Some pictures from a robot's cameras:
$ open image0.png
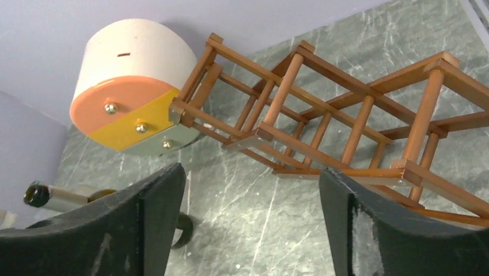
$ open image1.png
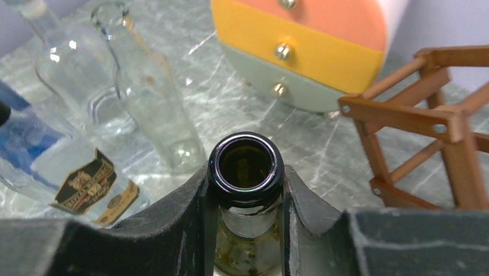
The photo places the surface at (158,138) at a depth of 36.3 centimetres.
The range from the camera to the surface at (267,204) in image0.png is 55.4 centimetres.
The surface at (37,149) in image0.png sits 93.6 centimetres from the camera.
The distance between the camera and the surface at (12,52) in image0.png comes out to 75.1 centimetres.
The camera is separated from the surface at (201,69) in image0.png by 44.5 centimetres.
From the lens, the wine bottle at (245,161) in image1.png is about 12.9 centimetres away.
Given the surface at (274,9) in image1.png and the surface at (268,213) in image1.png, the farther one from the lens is the surface at (274,9) in image1.png.
